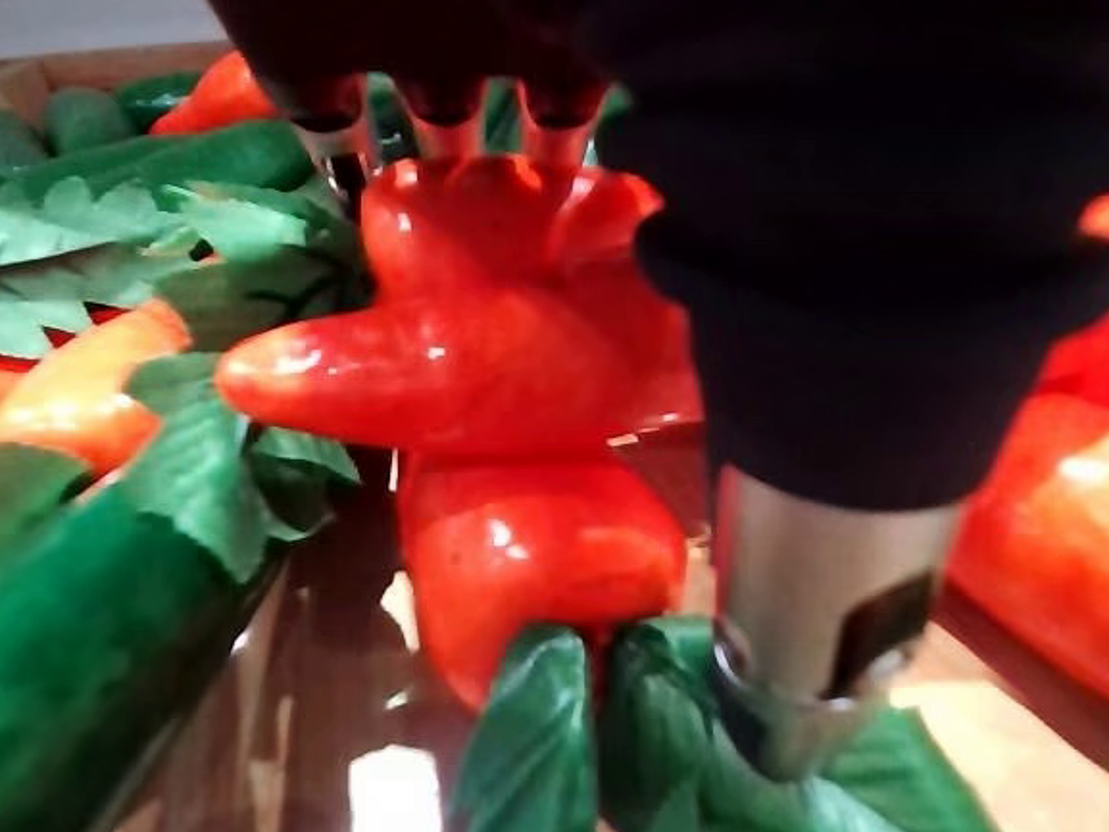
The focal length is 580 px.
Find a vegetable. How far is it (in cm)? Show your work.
Location: (529, 542)
Opposite edges: (416, 598), (641, 482)
Span in the image = sqrt((641 - 416)^2 + (598 - 482)^2) = 253 px
Actual span: about 4.3 cm
Distance from the camera = focal length * actual span / span in the image = 580 * 4.3 / 253 = 9.9 cm
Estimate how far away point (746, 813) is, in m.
0.08
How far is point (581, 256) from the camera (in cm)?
10.0
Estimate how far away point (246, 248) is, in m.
0.13
